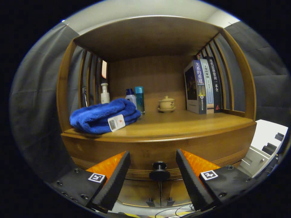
Please report the distance between the lens and the folded towel at <104, 116>.
Answer:
Looking through the camera, the folded towel at <104, 116> is about 8.4 inches away.
For this image, is pixel <159, 172> less than 11 inches away from the camera?
Answer:
yes
I want to know how far the countertop at <186, 124> is from the camera.
Answer:
In camera coordinates, the countertop at <186, 124> has a depth of 9.2 inches.
In terms of depth, which comes first from the camera: the cabinet at <155, 148> or the lidded cup at <166, 104>?
Answer:
Of the cabinet at <155, 148> and the lidded cup at <166, 104>, the one in front from the camera's view is the cabinet.
If I drew a straight line from the cabinet at <155, 148> to the lidded cup at <166, 104>, how long would it be?
Answer:
The distance from the cabinet at <155, 148> to the lidded cup at <166, 104> is 12.1 inches.
What's the z-distance of the pump bottle at <104, 93> from the camera?
Answer:
The pump bottle at <104, 93> is at a depth of 18.3 inches.
